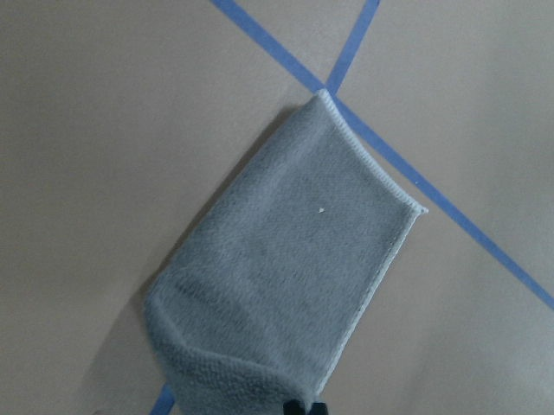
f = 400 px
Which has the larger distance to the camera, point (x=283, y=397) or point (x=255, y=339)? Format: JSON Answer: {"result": "point (x=255, y=339)"}
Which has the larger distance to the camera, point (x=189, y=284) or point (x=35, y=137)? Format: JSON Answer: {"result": "point (x=189, y=284)"}
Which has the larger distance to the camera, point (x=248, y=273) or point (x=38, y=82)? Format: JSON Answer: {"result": "point (x=248, y=273)"}
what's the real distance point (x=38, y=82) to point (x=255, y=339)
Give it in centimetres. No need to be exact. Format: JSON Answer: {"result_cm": 16}
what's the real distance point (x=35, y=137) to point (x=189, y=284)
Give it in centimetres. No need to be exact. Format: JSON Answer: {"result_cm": 10}
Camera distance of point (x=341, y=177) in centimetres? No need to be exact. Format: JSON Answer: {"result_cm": 25}
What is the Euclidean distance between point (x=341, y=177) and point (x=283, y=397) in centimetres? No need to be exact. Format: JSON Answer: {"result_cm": 13}
